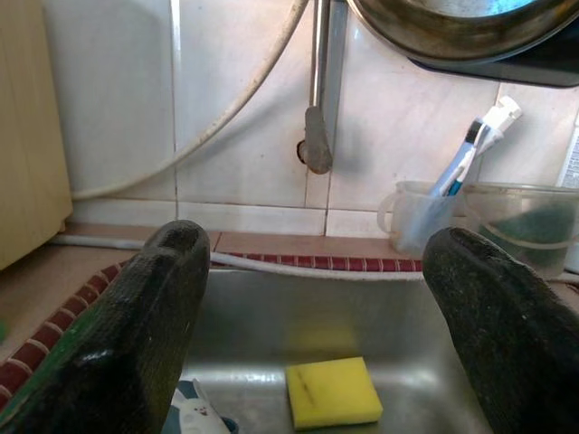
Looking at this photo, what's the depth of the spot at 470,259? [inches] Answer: 3.2 in or so.
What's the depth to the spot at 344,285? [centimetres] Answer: Close to 39.7 cm.
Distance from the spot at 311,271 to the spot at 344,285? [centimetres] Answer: approx 4.1 cm
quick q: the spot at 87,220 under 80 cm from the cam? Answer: yes
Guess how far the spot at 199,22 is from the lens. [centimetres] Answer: 38.9 cm.
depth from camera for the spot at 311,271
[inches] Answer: It's about 15.2 in away.
